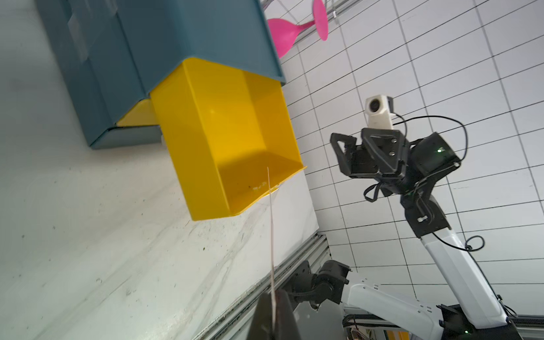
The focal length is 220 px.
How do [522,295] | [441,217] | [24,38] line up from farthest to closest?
[522,295] → [441,217] → [24,38]

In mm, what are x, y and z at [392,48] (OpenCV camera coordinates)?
(376, -354, 705)

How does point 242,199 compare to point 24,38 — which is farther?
point 24,38

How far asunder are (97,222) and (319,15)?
20.22 inches

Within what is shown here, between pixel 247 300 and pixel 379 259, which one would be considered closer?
pixel 247 300

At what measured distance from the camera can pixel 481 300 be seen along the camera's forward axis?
15.33 inches

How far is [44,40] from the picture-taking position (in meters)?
0.284

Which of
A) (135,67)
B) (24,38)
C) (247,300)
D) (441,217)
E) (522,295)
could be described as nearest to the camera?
(135,67)

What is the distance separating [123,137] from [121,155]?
4.7 cm

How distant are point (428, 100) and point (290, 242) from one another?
0.566 m

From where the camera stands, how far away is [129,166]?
1.088 ft

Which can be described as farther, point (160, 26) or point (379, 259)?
point (379, 259)

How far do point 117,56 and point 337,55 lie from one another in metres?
0.738

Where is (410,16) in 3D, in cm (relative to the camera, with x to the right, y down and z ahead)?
(41.1, -42.7, 67.5)

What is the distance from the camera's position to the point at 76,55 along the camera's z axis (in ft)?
0.856

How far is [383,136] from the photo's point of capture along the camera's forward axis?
35.0 cm

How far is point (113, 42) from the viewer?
222 millimetres

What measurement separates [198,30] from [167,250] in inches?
11.70

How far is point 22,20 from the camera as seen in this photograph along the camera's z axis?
0.270 meters

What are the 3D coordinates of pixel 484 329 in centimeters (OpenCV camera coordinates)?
(37.3, 26.3, 38.7)

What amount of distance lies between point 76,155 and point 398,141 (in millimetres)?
453

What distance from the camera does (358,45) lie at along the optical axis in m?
0.755

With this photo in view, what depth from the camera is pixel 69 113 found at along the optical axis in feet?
0.937
